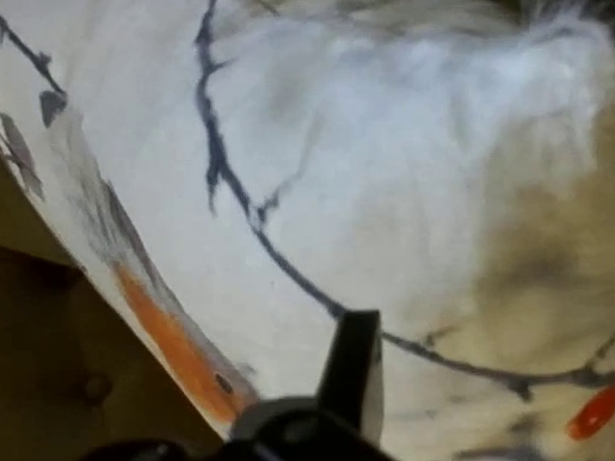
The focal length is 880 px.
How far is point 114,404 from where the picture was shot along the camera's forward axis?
2.445 ft

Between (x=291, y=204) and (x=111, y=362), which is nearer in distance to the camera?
(x=291, y=204)

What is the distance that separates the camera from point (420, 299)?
0.200 m

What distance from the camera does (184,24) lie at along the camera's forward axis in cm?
29.3

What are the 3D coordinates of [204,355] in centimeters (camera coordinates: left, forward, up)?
(3.4, 30.8, -4.3)

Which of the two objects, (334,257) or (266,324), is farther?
(266,324)

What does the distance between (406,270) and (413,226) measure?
0.042ft

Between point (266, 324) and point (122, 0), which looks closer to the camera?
point (266, 324)

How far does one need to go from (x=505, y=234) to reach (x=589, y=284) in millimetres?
28

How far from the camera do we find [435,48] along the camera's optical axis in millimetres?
186

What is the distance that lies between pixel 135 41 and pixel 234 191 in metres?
0.096

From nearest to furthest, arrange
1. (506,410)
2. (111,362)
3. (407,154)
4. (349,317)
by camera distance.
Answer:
(349,317), (407,154), (506,410), (111,362)

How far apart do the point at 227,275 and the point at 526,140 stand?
11.5 centimetres

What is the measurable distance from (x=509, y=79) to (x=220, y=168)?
0.105 meters

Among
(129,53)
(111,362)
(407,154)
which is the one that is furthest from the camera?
(111,362)

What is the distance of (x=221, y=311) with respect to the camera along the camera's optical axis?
0.269 m

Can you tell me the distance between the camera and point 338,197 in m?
0.203

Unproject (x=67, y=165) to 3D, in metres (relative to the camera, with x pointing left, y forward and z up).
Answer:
(0.090, 0.355, 0.025)

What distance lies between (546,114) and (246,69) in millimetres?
113

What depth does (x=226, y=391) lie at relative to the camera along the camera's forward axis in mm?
317

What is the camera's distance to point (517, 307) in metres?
0.195

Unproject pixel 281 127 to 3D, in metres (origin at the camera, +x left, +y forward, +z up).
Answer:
(0.006, 0.225, 0.026)

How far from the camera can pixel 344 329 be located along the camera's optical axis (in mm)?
148
